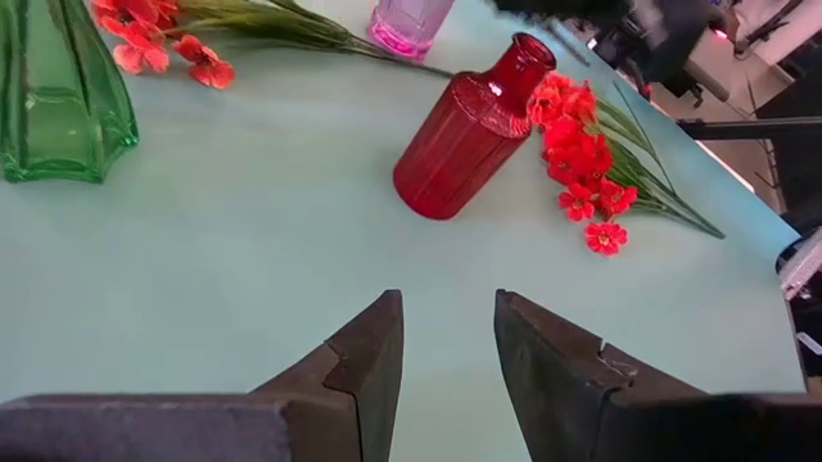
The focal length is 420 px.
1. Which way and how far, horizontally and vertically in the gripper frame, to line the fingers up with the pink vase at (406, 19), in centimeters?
Left: 1.9 centimeters; up: 11.1 centimeters
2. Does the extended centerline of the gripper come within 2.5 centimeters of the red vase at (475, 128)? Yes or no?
No
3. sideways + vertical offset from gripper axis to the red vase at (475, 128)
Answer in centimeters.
Right: 2.5 centimeters; up: 3.1 centimeters
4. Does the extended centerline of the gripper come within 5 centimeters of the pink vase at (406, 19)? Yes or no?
No
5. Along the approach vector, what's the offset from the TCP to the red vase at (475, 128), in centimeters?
Approx. 15.0 centimeters
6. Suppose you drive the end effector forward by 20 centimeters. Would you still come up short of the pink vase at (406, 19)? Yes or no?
Yes
